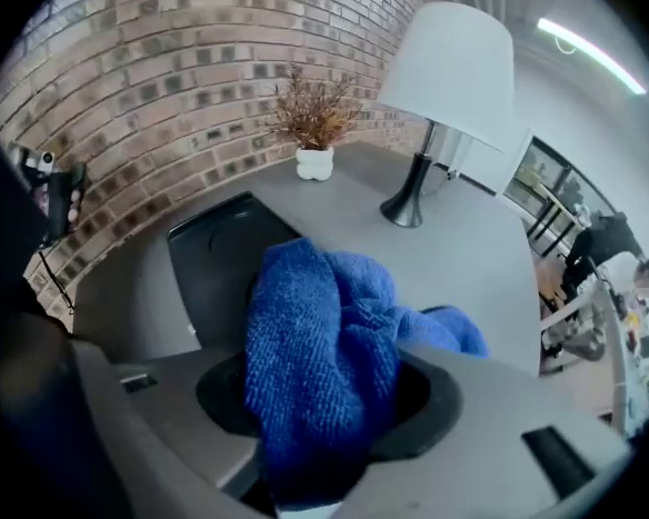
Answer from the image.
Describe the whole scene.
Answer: A fluffy cloth is bunched up in front of the camera, above a grey tabletop that also holds a black tray, a lamp and a potted plant. A brick wall curves behind the table on the left. On the right, the room opens out to a window, a ceiling light and a cluttered work area.
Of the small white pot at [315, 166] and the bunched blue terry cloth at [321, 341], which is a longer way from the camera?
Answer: Of the small white pot at [315, 166] and the bunched blue terry cloth at [321, 341], the camera is farther from the small white pot.
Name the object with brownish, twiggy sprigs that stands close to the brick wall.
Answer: A potted plant.
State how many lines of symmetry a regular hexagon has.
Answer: A regular hexagon has six lines of symmetry.
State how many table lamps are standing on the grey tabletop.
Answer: There is one table lamp on the tabletop.
